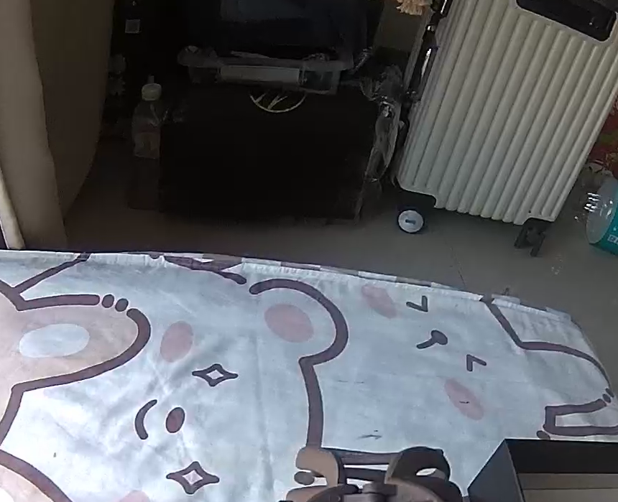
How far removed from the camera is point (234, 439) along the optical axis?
1.277 ft

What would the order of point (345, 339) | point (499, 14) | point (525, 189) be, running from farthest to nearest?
point (525, 189)
point (499, 14)
point (345, 339)

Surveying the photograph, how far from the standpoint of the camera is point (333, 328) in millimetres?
510

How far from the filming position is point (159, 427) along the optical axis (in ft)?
1.271

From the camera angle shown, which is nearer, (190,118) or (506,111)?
(190,118)

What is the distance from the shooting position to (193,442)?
382 millimetres

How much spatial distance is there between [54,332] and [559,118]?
88.5cm

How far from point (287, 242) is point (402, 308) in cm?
40.5

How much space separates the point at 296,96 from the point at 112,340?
53.6 centimetres

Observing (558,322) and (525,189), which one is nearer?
(558,322)

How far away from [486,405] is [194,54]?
2.368ft

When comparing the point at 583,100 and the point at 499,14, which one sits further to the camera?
the point at 583,100

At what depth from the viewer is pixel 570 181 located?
0.991 m

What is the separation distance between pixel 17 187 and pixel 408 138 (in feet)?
2.280

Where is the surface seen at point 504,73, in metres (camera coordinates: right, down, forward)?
(0.324, -0.327, 0.865)

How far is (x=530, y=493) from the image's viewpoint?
0.382 meters

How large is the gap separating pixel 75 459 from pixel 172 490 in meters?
0.082

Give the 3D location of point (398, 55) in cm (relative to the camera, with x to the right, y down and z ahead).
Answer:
(19.8, -48.4, 123.4)

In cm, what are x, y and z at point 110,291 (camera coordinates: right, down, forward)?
(-19.3, 3.2, 49.9)

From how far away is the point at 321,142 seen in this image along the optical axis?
87.9cm

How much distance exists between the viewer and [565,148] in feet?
3.097

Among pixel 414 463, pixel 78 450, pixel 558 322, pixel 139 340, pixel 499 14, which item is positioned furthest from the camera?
pixel 499 14

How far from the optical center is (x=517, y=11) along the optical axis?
31.26 inches
